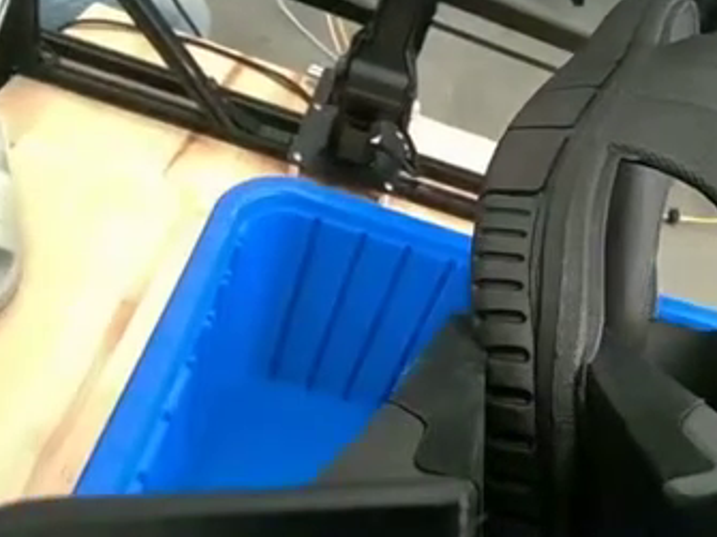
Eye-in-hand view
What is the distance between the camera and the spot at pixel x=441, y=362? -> Around 8.8 cm.
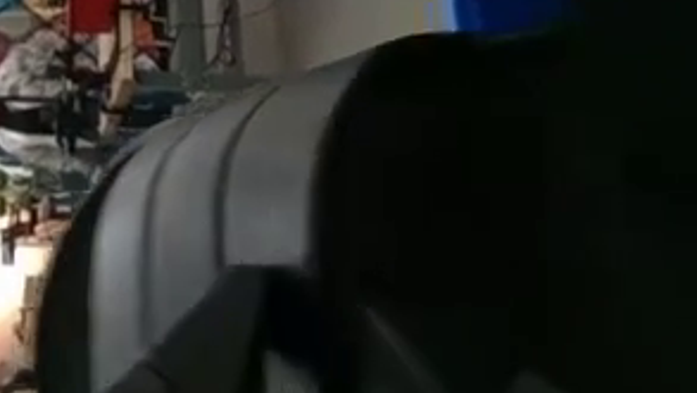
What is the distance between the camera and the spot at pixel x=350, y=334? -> Around 9.7 cm.
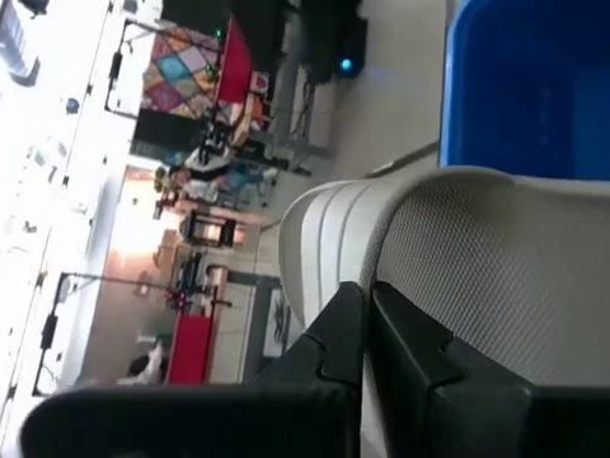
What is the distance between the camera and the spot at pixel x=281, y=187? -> Around 457.1 cm.
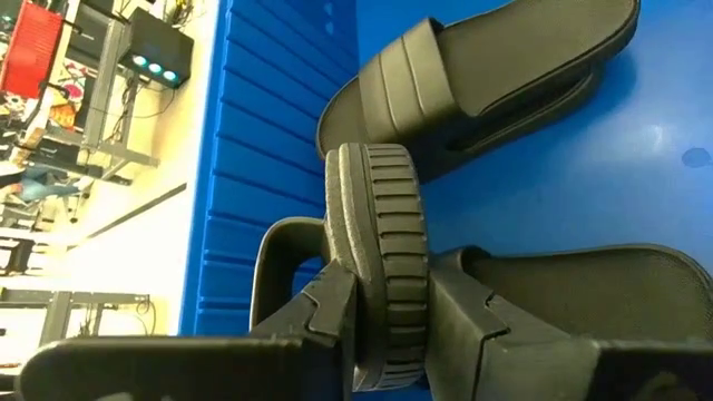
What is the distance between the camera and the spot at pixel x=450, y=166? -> Around 34.5 cm.
